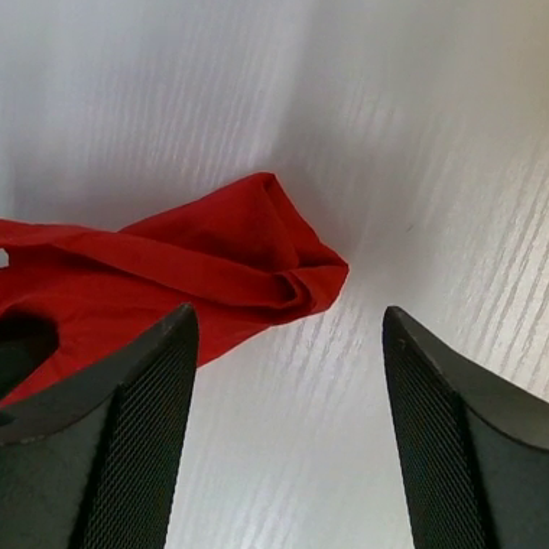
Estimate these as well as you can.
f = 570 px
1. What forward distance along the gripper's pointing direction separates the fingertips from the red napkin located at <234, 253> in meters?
0.038m
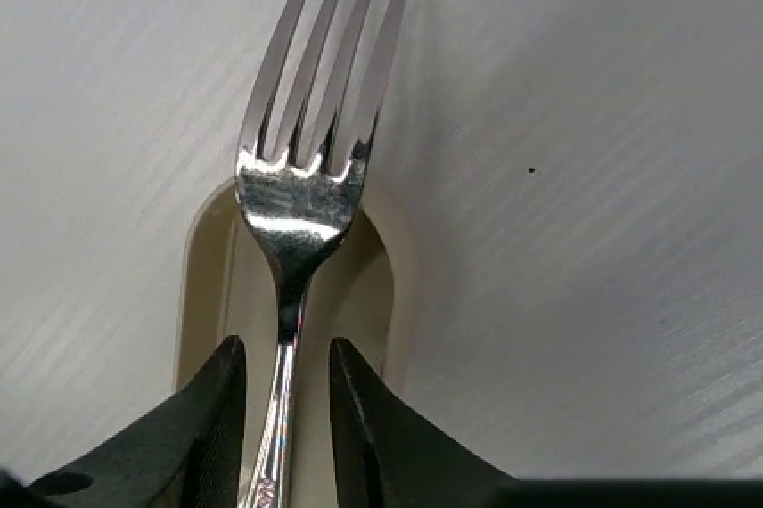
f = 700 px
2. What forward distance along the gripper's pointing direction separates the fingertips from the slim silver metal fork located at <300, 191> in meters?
0.013m
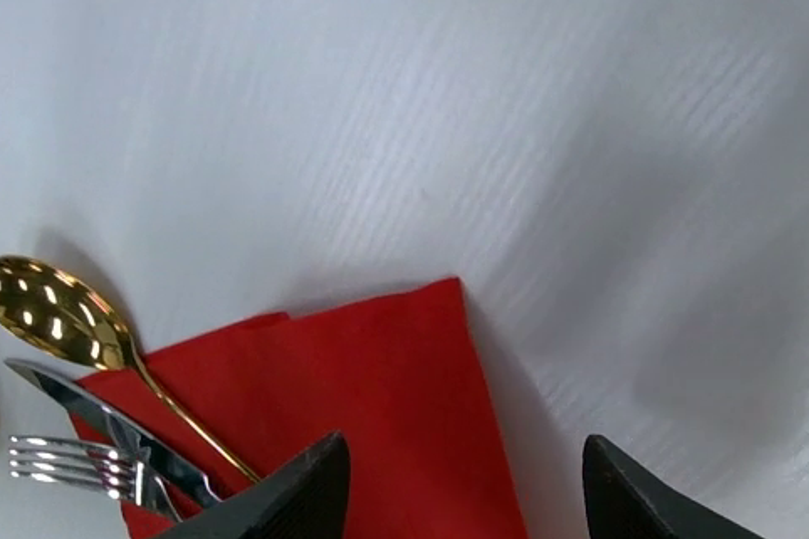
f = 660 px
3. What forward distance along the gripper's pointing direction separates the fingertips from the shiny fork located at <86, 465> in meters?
0.059m
